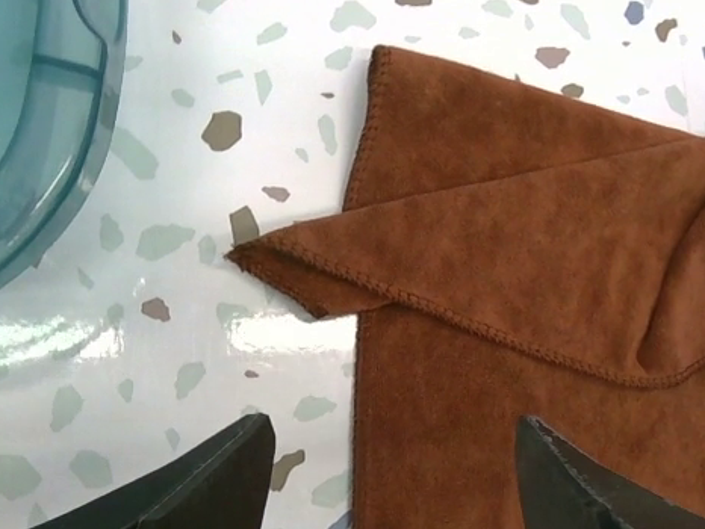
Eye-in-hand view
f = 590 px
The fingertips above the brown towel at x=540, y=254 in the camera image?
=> No.
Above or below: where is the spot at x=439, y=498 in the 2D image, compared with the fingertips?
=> Below.
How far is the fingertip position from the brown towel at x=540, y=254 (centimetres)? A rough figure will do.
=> 16 cm.
